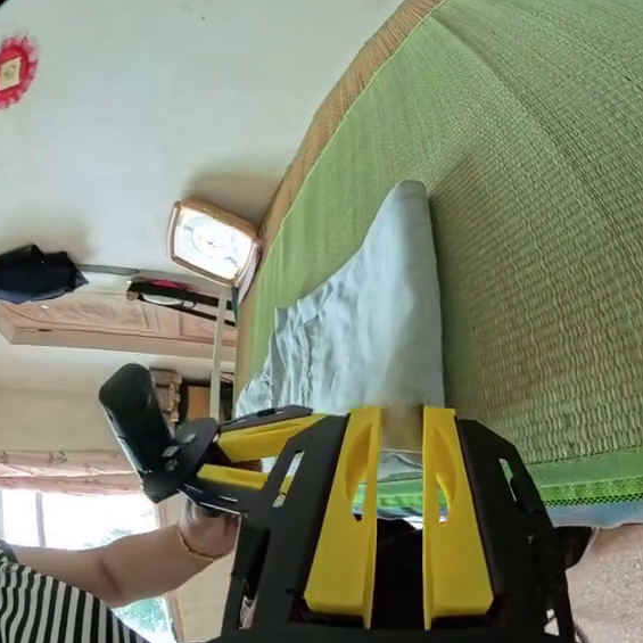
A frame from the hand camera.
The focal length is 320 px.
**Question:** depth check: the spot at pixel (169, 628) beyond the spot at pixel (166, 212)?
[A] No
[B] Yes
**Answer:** [B]

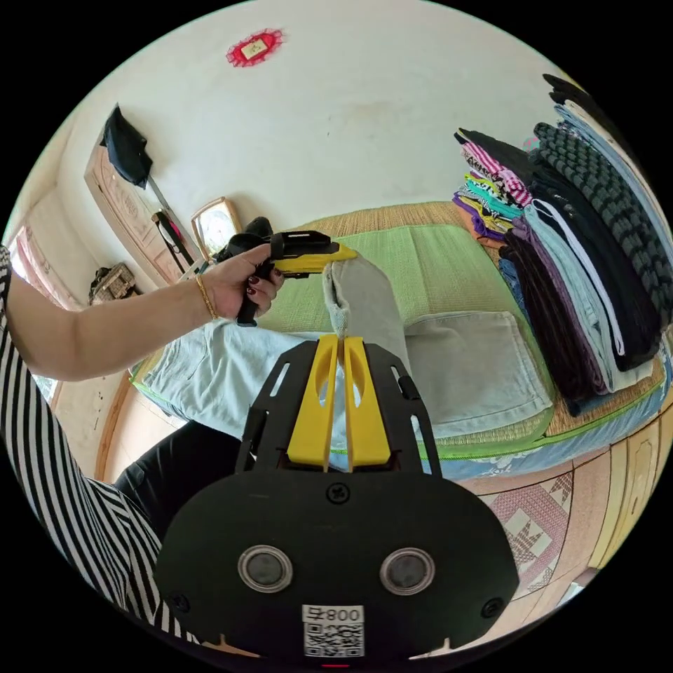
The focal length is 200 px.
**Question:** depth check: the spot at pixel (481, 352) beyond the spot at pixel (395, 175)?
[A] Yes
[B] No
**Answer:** [B]

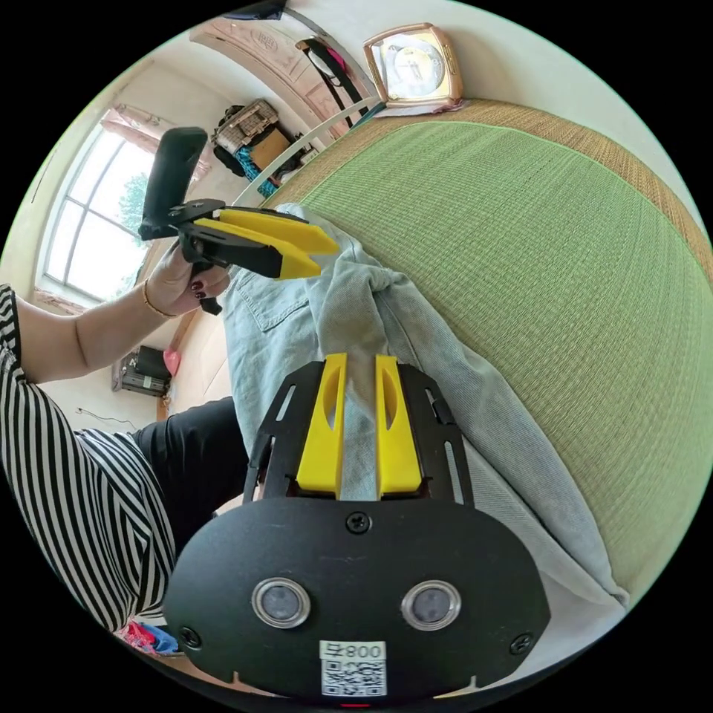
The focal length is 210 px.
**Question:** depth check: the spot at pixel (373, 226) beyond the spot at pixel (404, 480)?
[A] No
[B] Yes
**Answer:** [B]

